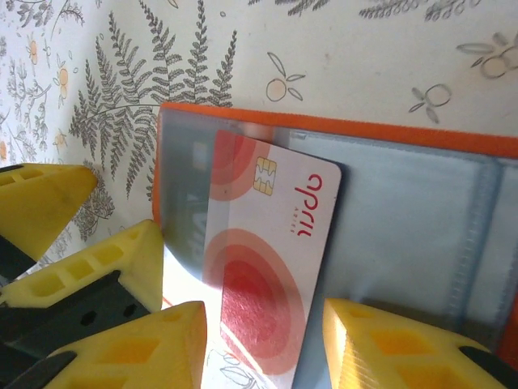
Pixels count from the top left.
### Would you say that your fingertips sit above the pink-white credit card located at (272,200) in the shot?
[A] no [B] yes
A

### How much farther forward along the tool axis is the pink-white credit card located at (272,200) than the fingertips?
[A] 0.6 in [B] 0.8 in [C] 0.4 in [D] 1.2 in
D

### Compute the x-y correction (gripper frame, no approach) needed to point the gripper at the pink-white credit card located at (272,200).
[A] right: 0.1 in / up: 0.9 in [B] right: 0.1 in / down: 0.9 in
A

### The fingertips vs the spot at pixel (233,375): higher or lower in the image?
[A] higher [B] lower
A

